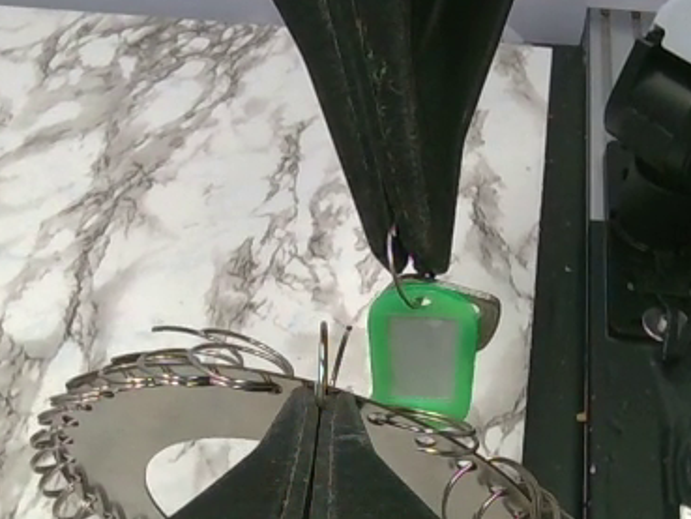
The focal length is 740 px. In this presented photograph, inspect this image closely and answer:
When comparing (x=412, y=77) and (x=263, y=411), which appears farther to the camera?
(x=263, y=411)

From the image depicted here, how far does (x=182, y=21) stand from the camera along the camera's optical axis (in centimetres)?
76.9

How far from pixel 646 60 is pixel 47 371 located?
0.41m

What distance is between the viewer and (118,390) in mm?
165

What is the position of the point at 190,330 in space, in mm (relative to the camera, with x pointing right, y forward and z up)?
(-103, 487, -48)

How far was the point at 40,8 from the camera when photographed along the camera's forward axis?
866 millimetres

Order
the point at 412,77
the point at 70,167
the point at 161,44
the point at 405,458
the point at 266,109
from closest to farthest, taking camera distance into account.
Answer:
the point at 412,77
the point at 405,458
the point at 70,167
the point at 266,109
the point at 161,44

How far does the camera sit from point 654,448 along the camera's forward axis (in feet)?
1.36

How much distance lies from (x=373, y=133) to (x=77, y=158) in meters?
0.55

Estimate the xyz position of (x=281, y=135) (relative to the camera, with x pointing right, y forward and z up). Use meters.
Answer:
(-0.054, 0.630, 0.103)

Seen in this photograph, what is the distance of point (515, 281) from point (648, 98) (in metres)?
0.14

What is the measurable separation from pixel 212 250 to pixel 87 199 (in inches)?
4.81

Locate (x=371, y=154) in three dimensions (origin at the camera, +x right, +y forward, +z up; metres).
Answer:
(0.005, 0.131, 0.018)

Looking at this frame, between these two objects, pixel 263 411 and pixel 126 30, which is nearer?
pixel 263 411

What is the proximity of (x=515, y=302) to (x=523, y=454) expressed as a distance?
0.11 metres

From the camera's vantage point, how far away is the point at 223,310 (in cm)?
49.9

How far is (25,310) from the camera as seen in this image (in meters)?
0.51

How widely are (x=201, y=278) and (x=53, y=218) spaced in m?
0.14

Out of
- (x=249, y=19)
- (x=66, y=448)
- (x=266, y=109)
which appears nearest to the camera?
(x=66, y=448)

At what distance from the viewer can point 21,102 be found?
0.68 metres

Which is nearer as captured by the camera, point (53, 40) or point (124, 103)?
point (124, 103)

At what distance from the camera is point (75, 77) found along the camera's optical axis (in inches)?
27.84

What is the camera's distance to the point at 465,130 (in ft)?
0.49
